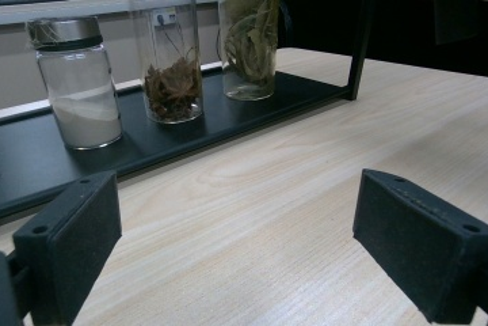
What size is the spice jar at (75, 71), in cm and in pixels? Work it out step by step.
True size ≈ 10.7 cm
Edges: (59, 18), (98, 147)
Size in the image = √((98 − 59)² + (147 − 18)²) = 135 px
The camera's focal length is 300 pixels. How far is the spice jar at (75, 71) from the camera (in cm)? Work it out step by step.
Distance from the camera = focal length × true size / size in the image = 300 × 10.7 / 135 = 23.8 cm
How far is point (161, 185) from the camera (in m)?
0.23
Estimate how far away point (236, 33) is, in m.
0.32
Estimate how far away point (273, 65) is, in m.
0.35
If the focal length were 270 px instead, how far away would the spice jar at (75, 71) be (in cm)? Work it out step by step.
Distance from the camera = focal length × true size / size in the image = 270 × 10.7 / 135 = 21.4 cm
